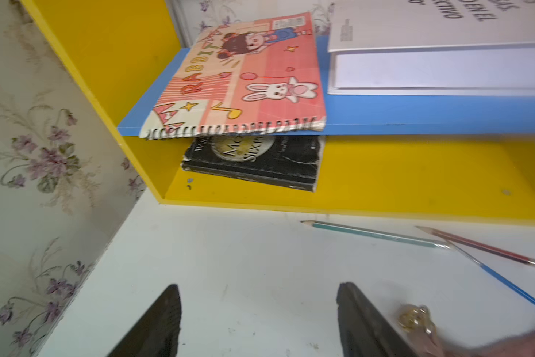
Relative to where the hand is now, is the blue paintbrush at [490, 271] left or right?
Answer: Right.
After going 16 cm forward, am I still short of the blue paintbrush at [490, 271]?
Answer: No.
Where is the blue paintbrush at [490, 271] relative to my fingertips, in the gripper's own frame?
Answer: Right by 23.9 cm; down by 12.9 cm; forward by 11.4 cm.
